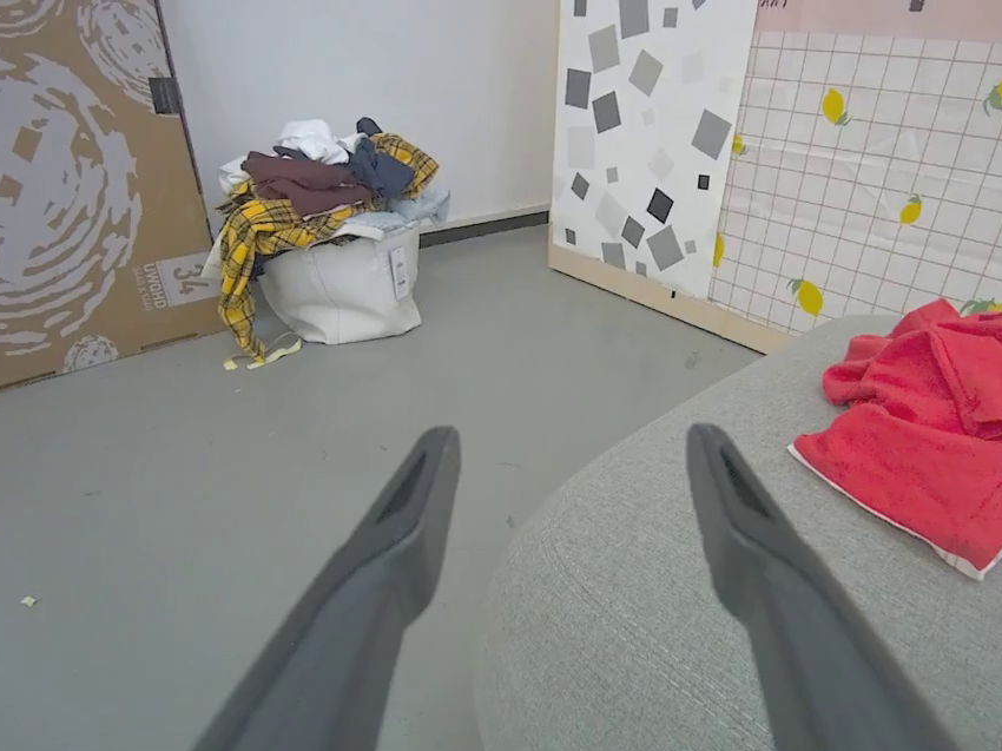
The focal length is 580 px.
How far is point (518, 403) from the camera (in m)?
1.085
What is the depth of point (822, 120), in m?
1.011
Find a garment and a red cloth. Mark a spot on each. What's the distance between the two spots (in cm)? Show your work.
Garment: at (318, 186), depth ≈ 106.7 cm
Red cloth: at (962, 452), depth ≈ 28.7 cm
Difference in the image plane ≈ 76.7 cm
Depth difference = 106.7 − 28.7 = 78.0 cm
Distance = √(difference in the image plane² + depth difference²) = √(76.7² + 78.0²) = 109.4 cm
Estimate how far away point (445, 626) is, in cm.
67.4
